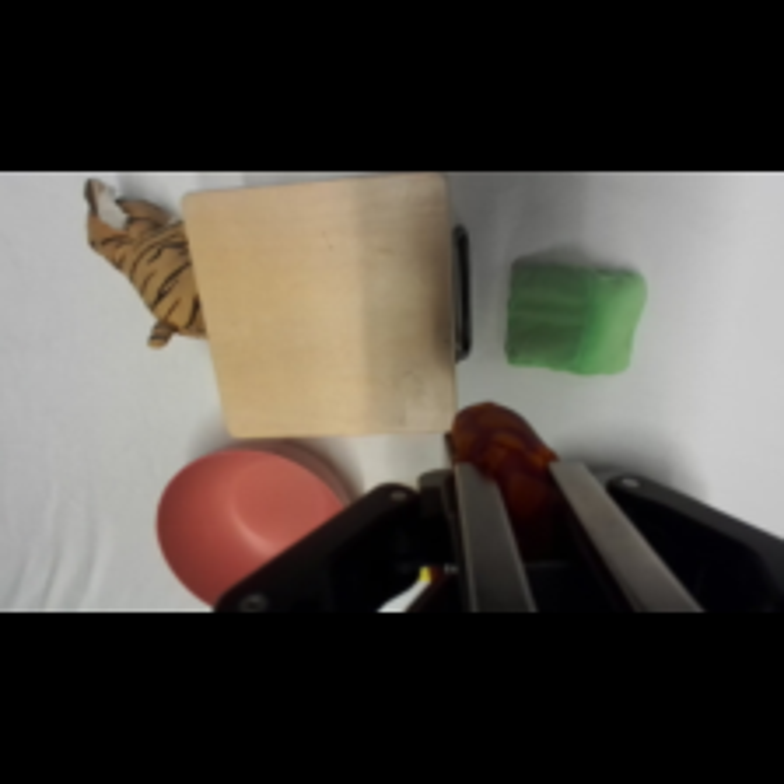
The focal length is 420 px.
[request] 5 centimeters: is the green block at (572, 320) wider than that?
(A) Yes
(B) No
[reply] A
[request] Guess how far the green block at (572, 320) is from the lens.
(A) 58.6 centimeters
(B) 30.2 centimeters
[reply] B
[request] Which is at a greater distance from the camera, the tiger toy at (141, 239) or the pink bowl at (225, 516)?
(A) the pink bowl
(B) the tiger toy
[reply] A
